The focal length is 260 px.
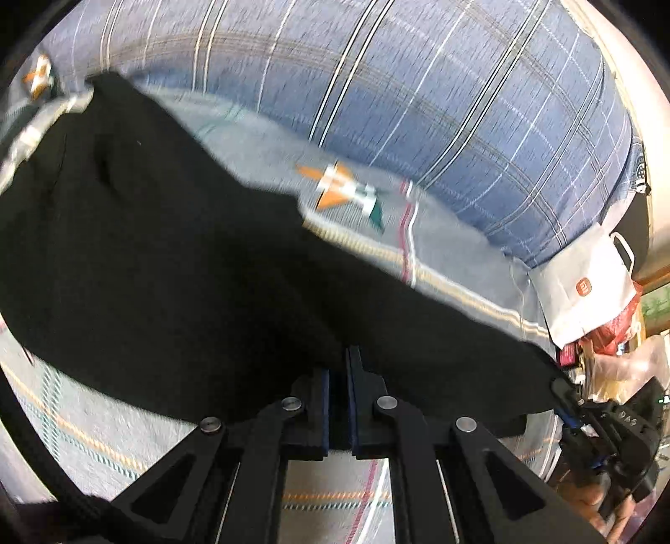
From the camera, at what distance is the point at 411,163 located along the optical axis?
0.890ft

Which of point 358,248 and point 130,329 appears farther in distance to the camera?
point 358,248

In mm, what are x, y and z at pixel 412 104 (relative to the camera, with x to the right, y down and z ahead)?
(82, -188, 208)

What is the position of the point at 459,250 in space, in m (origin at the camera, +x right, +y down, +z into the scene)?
(0.152, -0.044, 0.281)

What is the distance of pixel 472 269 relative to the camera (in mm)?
276

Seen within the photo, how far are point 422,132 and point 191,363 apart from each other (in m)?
0.292

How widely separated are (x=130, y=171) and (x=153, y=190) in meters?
0.035

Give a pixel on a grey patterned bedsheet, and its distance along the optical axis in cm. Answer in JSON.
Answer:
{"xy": [452, 259], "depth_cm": 26.3}

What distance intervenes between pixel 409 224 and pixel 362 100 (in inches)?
5.48

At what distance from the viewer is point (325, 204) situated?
209 mm

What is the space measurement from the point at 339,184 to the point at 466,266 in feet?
0.562

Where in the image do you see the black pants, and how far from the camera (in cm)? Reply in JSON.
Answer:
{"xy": [168, 259], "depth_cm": 12.0}

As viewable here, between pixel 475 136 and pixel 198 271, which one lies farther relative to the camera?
pixel 475 136

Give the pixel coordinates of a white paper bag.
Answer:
[586, 288]

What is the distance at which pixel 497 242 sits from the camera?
35.9 centimetres

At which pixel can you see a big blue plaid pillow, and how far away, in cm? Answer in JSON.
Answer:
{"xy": [440, 104], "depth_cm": 20.4}

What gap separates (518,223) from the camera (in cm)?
31.6

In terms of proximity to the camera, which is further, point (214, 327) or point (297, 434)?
point (214, 327)

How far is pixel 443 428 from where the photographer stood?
0.070 meters

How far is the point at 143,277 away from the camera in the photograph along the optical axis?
0.359 ft

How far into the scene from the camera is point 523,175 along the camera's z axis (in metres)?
0.250
